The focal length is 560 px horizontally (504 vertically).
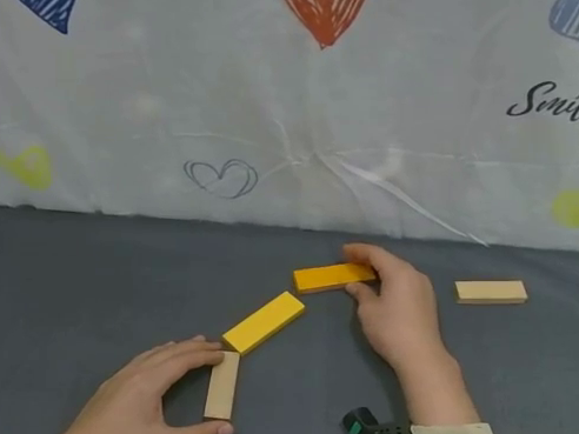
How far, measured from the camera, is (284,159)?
565mm

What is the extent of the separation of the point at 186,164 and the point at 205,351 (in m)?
0.220

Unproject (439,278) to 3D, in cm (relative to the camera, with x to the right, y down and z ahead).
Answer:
(16.5, 7.6, 61.5)

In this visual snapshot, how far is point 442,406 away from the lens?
46.5 centimetres

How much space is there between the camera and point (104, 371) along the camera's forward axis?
53.1 cm

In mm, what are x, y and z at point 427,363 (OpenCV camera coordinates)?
(124, 146, 491)

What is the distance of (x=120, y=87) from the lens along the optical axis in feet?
1.681

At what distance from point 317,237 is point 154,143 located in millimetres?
235

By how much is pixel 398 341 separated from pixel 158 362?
0.220 m

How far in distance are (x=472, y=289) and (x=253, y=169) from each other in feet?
0.904

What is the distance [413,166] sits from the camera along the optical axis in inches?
22.58

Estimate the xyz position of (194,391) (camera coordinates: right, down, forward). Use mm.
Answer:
(-90, 184, 511)

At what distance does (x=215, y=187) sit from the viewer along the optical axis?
624 millimetres

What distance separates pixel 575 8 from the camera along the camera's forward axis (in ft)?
1.389

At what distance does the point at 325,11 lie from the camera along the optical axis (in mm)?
430

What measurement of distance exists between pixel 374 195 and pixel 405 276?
122 mm

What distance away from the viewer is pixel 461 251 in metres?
0.658
